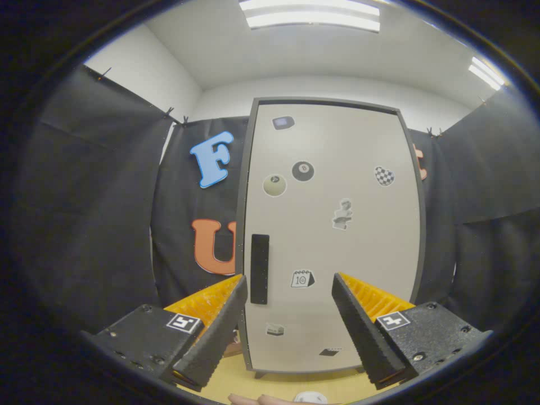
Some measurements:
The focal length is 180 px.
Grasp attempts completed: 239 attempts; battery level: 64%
Prompt: Could you estimate how far the spot at pixel (417, 133) is from the camera? Measure in m.
Response: 0.887 m

Prompt: Along the viewing direction, how far away is the spot at pixel (158, 280)? Measure in m.
Response: 0.796 m

Prompt: Depth-wise, which is further back, the spot seen at (332, 237) or the spot at pixel (310, 84)?
Response: the spot at pixel (310, 84)

Prompt: How far does the camera sit from the spot at pixel (327, 142)? Measure in m.
Response: 0.378 m

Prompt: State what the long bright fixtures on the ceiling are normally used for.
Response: Lighting the room

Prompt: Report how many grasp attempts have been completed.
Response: 239 grasp attempts have been completed.

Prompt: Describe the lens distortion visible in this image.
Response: Strong fisheye curvature with dark edges

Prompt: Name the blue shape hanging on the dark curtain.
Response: A letter F

